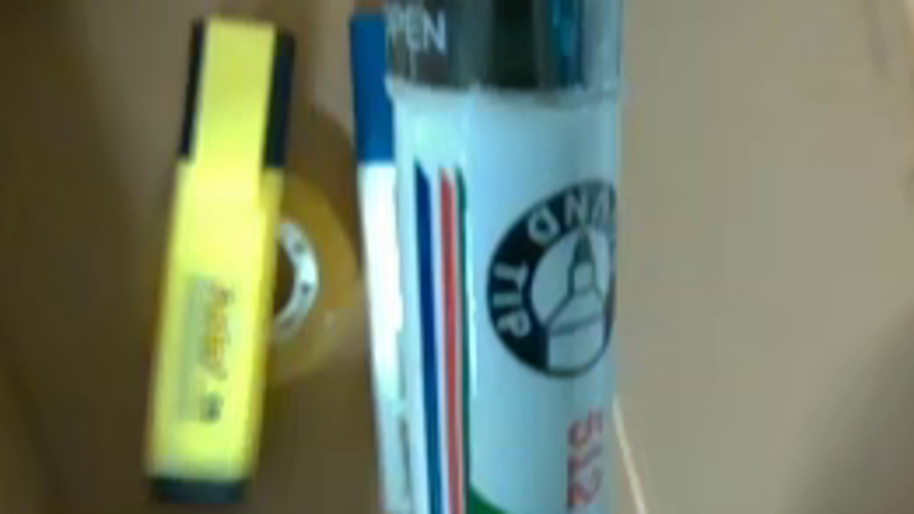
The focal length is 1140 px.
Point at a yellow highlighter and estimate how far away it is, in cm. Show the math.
Location: (208, 372)
Endpoints: (195, 500), (247, 21)
Size in the image = √((247 − 195)² + (500 − 21)²) = 482 px
Real size ≈ 11.5 cm
Distance from the camera = focal length × real size / size in the image = 1140 × 11.5 / 482 = 27.2 cm
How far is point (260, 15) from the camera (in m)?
0.297
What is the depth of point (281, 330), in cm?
28.7
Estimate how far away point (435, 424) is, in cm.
7.8
